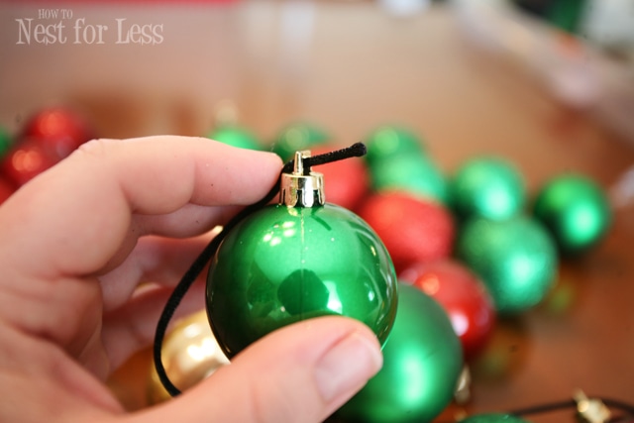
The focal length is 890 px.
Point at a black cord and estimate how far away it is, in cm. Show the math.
Position in the image: (214, 248)
Endpoints: (153, 351), (357, 143)
Size in the image = sqrt((357 - 153)^2 + (351 - 143)^2) = 291 px
Real size: about 7.0 cm
Distance from the camera = focal length * real size / size in the image = 890 * 7.0 / 291 = 21.4 cm
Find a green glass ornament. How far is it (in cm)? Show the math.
Position in the image: (297, 268)
Endpoints: (208, 290), (384, 247)
Size in the image = sqrt((384 - 208)^2 + (290 - 247)^2) = 181 px
Real size: about 3.9 cm
Distance from the camera = focal length * real size / size in the image = 890 * 3.9 / 181 = 19.2 cm
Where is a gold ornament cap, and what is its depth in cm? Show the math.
Position in the image: (302, 185)
Endpoints: (299, 152), (303, 206)
Size in the image = sqrt((303 - 299)^2 + (206 - 152)^2) = 54 px
Real size: about 1.2 cm
Distance from the camera = focal length * real size / size in the image = 890 * 1.2 / 54 = 19.8 cm
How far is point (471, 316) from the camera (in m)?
0.283
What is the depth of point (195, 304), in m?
0.248
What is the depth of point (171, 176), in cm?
20.4
